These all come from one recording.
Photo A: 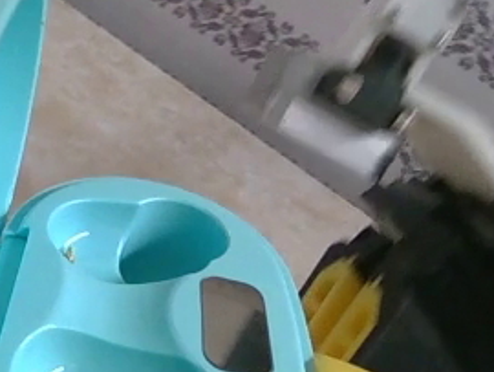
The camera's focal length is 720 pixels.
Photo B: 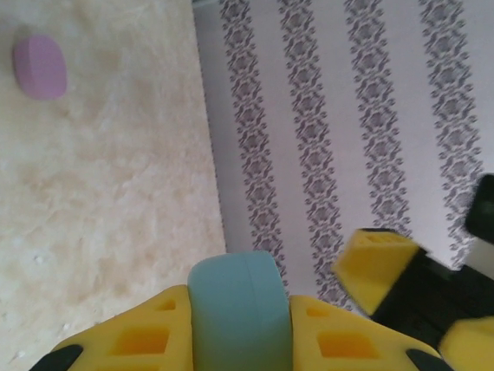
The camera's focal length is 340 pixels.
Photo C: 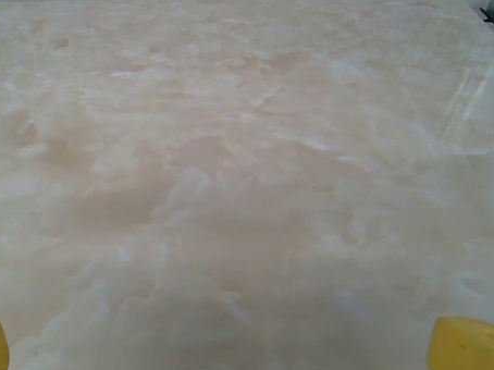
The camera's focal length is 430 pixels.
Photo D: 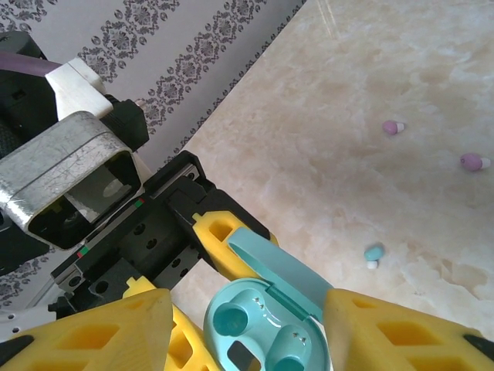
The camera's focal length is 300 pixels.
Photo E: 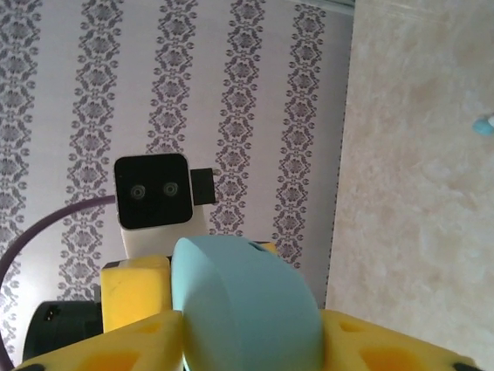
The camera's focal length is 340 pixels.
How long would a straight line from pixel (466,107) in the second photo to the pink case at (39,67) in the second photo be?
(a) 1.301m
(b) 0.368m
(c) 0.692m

c

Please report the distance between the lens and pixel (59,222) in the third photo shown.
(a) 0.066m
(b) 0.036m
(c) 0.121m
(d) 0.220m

d

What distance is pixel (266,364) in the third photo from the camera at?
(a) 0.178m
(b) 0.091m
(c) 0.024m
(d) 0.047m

a

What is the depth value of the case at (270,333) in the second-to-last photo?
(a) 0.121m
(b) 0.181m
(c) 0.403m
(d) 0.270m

a

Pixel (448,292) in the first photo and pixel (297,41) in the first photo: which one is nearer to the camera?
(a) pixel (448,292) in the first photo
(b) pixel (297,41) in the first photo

a

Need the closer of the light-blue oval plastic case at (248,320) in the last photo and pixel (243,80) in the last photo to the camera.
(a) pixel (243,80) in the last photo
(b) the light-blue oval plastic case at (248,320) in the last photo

b

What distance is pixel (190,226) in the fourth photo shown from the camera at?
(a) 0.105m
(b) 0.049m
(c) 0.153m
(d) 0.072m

c

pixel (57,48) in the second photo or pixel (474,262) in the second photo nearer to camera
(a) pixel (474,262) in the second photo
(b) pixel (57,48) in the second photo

a

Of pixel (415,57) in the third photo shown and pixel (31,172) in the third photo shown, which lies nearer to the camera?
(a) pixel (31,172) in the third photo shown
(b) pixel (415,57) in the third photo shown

a

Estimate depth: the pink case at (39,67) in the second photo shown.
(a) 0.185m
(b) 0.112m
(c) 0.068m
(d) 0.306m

d

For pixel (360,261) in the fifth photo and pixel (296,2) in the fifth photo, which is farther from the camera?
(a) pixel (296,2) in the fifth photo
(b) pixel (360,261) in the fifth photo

a

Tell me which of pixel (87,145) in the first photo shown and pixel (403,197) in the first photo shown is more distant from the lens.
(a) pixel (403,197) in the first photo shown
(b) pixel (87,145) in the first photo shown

b

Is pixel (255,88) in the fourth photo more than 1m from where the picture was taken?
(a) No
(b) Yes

a

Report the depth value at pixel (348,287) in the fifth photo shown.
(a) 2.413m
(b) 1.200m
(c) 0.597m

c

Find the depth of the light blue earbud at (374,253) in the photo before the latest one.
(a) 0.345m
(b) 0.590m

a

